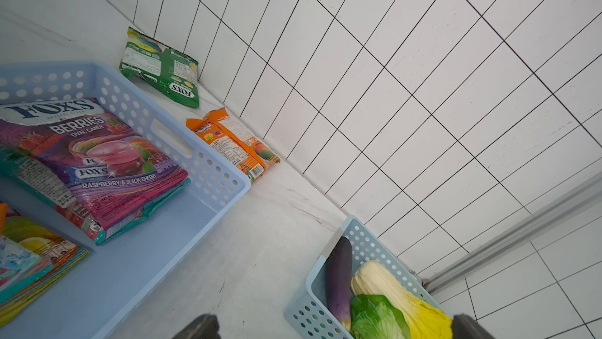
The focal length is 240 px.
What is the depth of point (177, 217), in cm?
34.3
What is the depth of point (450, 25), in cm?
43.2
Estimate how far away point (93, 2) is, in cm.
52.1
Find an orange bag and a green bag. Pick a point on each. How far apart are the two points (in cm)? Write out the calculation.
Orange bag: pixel (223, 132), depth ≈ 48.3 cm
Green bag: pixel (166, 68), depth ≈ 50.5 cm
Offset in the image plane ≈ 18.5 cm
Depth offset = 50.5 − 48.3 = 2.2 cm
Total distance = √(offset in the image plane² + depth offset²) = √(18.5² + 2.2²) = 18.6 cm
